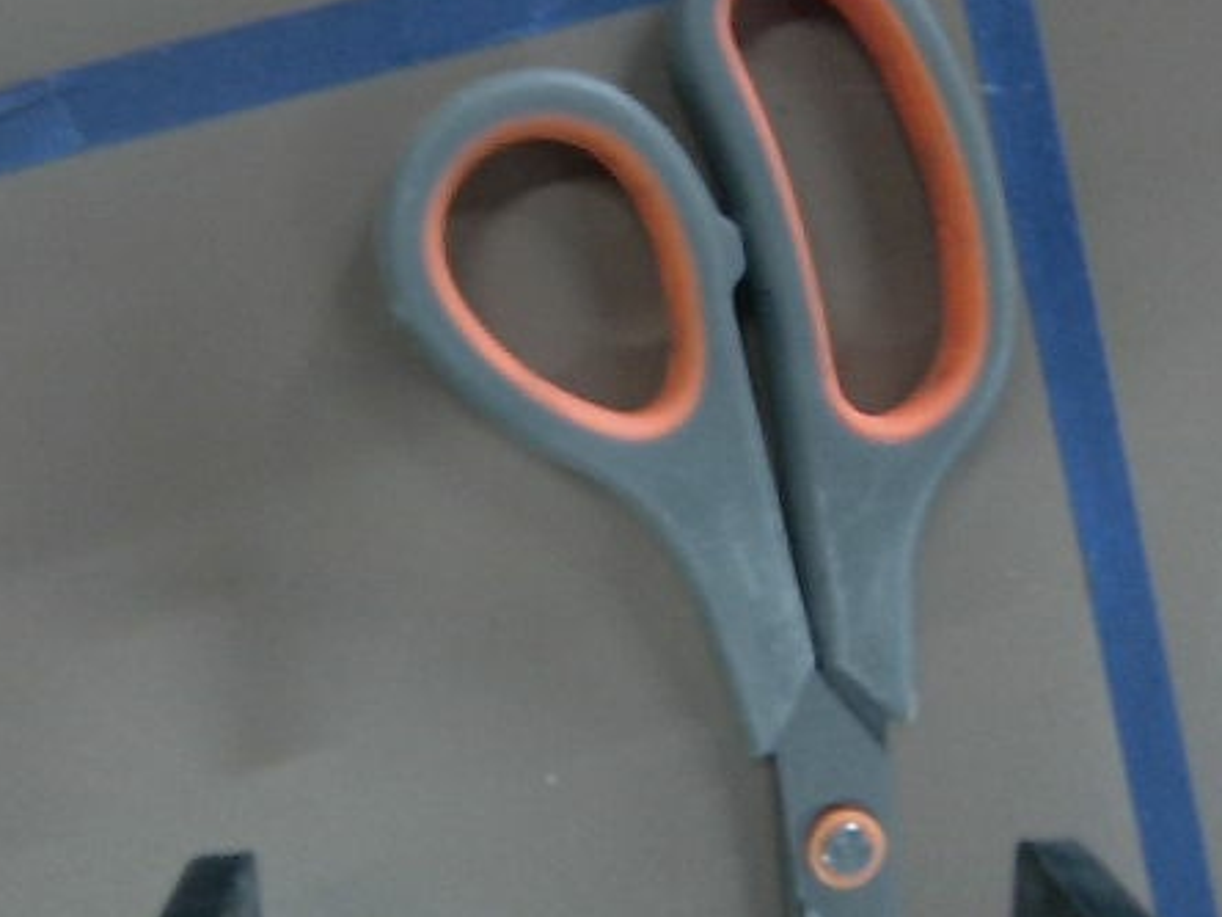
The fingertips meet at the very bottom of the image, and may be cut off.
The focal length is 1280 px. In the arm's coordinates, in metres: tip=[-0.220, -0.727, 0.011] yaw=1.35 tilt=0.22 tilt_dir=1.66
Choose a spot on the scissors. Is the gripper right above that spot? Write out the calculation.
Scissors: at (807, 450)
Going straight down, the gripper lands at: (605, 849)
Gap right in the picture ≈ 0.023 m
Gap up in the picture ≈ 0.053 m
Picture right, in the arm's axes = (cos(yaw), sin(yaw)) = (cos(1.35), sin(1.35)) = (0.219, 0.976)
Picture up, in the arm's axes = (-sin(yaw), cos(yaw)) = (-0.976, 0.219)
Move = gap right × picture right + gap up × picture up = 0.023 × (0.219, 0.976) + 0.053 × (-0.976, 0.219) = (-0.047, 0.034) m
Goal = tip + move = (-0.220, -0.727) + (-0.047, 0.034) = (-0.267, -0.693) m
Distance to move = √((-0.047)² + 0.034²) = 0.058 m
Lined up (within 0.02 m)? 0.058 ≥ 0.02, so no
